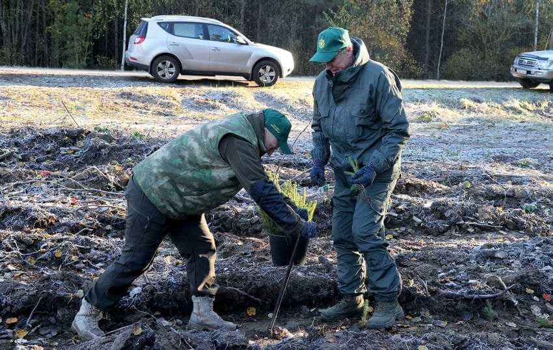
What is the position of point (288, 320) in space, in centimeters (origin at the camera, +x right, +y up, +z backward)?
(9, -107, -472)

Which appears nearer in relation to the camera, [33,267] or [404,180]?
[33,267]

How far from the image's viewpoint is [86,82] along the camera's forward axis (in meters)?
14.9

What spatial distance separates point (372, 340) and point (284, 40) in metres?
23.7

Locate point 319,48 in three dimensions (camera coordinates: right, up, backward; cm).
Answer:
(28, 81, -411)

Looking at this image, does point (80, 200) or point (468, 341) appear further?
point (80, 200)

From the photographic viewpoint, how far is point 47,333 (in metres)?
4.24

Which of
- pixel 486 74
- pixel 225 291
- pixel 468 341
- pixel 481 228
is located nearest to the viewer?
pixel 468 341

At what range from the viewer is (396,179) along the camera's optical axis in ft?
14.4

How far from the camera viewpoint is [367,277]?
4.51 meters

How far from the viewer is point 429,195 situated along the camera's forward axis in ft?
24.2

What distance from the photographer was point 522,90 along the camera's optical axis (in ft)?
65.5

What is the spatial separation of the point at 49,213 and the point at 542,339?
4332 mm

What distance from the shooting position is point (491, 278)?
4.93 meters

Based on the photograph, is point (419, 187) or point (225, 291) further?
point (419, 187)

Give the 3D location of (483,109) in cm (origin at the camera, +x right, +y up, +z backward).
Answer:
(530, 167, -1634)

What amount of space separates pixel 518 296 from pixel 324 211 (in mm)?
2304

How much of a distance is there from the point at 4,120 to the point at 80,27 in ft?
46.6

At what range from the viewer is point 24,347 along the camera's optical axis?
3.86m

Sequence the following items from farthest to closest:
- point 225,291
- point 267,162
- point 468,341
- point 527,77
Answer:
point 527,77 → point 267,162 → point 225,291 → point 468,341

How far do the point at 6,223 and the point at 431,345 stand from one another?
4.03 m

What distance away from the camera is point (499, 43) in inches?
1091

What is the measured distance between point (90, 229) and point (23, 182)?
1660 millimetres
